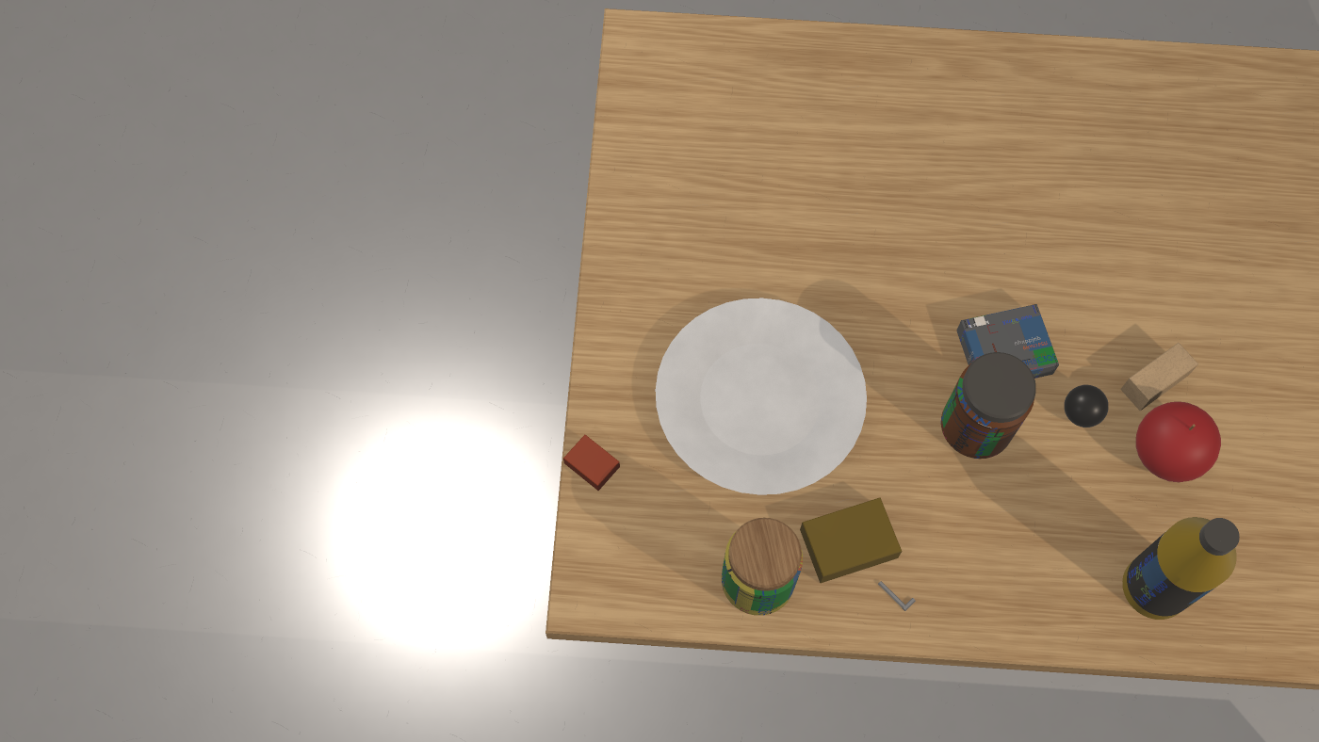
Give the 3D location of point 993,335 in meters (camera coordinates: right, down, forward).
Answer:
(0.338, -0.036, 1.522)

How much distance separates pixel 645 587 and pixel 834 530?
0.620 ft

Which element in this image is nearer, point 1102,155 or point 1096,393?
point 1096,393

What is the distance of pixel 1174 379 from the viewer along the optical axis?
4.921 feet

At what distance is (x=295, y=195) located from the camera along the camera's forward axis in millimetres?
2480

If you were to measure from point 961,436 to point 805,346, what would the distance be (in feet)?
0.608

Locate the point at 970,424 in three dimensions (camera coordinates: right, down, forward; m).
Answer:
(0.295, 0.051, 1.427)

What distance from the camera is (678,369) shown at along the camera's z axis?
1521 mm

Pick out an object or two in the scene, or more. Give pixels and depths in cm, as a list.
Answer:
- hex key (896, 598): 144.2 cm
- jar (761, 566): 135.1 cm

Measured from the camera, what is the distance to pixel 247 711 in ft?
7.087

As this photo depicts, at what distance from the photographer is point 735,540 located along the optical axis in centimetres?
136.0

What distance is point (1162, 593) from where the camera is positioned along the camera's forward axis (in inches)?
54.10

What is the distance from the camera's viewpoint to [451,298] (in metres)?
2.410

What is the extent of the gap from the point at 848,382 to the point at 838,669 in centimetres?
79.8

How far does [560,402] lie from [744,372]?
85.1 cm

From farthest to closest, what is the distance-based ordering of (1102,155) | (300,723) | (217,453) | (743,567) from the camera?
1. (217,453)
2. (300,723)
3. (1102,155)
4. (743,567)

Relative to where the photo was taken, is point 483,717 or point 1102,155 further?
point 483,717

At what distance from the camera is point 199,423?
2327 mm
